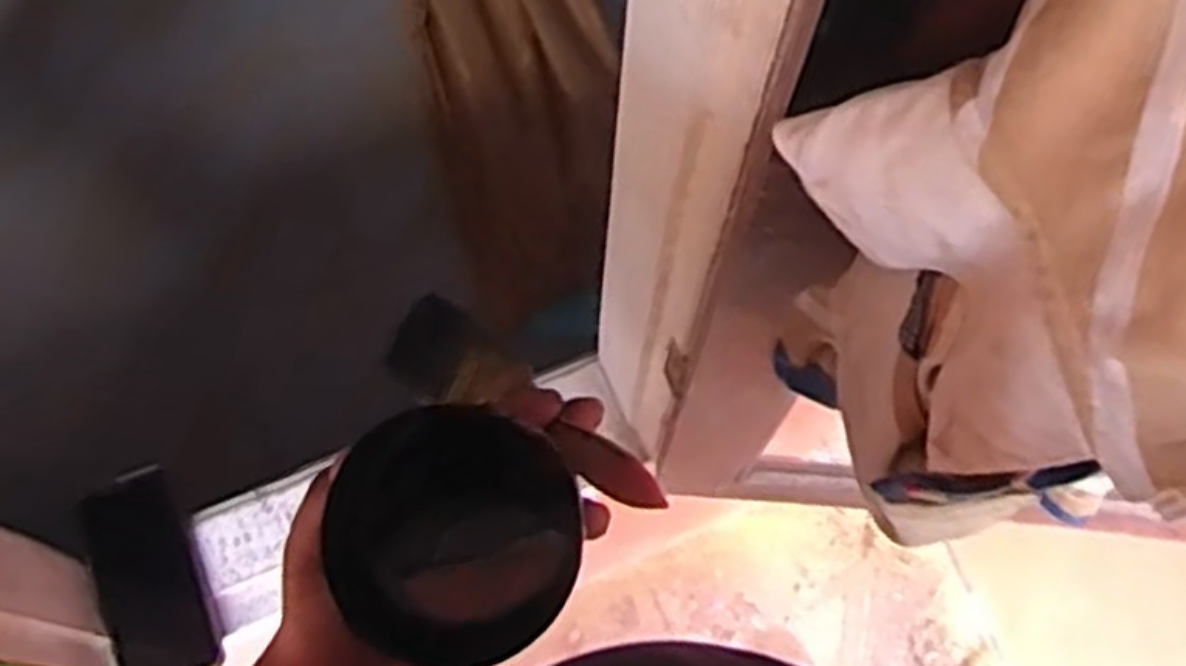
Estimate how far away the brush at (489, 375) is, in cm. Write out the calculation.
Edge pixels: (399, 324), (668, 503)
True size across the view ≈ 14.1 cm
Size in the image = √((668 - 399)² + (503 - 324)²) = 323 px
Focal length ≈ 1130 px
Depth = focal length × true size / size in the image = 1130 × 14.1 / 323 = 49.3 cm
